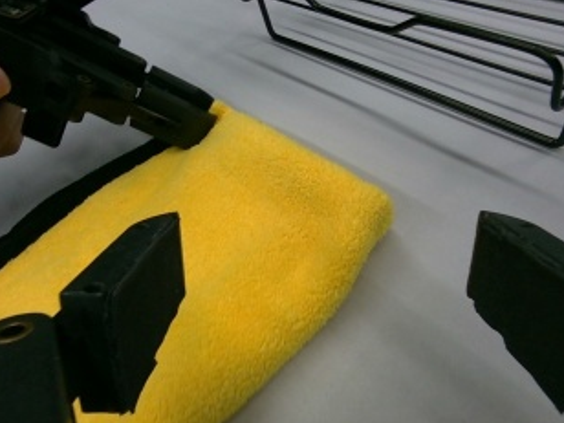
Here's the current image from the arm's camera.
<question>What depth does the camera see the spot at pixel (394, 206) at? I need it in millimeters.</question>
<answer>Maybe 177mm.</answer>
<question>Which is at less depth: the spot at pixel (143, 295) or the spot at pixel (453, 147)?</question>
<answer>The spot at pixel (143, 295) is closest.</answer>
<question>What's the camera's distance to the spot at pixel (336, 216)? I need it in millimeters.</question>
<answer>155mm.</answer>
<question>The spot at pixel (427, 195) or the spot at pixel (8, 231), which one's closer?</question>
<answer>The spot at pixel (427, 195) is the nearer one.</answer>
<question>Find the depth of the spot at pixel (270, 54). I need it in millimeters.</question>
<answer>It's 273mm away.</answer>
